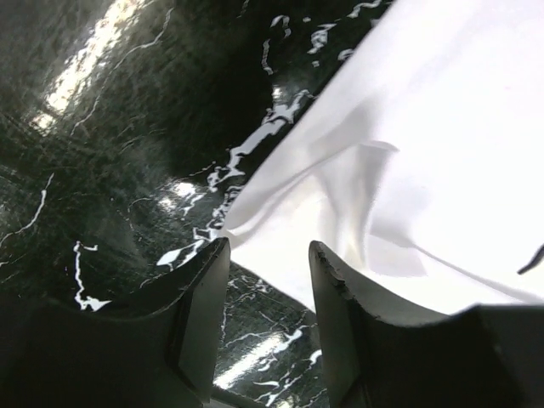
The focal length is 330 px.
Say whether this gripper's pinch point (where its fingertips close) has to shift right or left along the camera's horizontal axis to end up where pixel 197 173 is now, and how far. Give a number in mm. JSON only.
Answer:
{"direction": "left", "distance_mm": 35}

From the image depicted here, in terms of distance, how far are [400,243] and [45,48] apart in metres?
0.20

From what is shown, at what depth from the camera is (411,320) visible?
0.208 ft

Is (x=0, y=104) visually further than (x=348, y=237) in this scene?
No

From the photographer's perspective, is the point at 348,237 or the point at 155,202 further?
the point at 348,237

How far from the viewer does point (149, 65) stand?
0.13 m

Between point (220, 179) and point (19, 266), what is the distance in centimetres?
11.7

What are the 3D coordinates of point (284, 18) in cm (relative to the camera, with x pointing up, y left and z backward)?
(7.7, -0.4, -13.4)

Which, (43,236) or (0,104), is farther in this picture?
(43,236)

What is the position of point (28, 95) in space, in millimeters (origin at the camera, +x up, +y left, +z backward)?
(45, 99, -133)

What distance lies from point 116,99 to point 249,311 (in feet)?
0.49

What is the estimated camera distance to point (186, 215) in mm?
174

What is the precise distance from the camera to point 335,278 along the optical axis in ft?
0.33

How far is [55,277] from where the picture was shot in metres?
0.18

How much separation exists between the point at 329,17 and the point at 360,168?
0.234 feet

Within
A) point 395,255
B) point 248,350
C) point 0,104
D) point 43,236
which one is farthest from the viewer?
point 248,350

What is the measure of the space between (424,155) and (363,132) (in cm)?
3.9

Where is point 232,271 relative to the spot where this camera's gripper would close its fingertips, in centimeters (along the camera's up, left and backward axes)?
(-1.9, 2.3, -5.0)

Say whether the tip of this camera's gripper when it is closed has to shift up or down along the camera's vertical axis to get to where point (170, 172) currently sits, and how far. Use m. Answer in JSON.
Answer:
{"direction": "up", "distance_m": 0.036}

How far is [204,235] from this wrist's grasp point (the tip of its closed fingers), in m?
0.05

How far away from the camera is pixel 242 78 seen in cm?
14.3

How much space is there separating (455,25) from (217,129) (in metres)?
0.12

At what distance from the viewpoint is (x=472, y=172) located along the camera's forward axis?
0.613 feet

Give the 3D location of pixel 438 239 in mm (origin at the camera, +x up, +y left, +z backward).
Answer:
(-20, -104, -209)

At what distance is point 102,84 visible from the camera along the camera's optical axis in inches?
5.33

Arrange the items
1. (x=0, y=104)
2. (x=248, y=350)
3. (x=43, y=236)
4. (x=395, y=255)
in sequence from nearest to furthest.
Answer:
(x=0, y=104)
(x=43, y=236)
(x=395, y=255)
(x=248, y=350)

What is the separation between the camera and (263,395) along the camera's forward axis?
27.6 cm
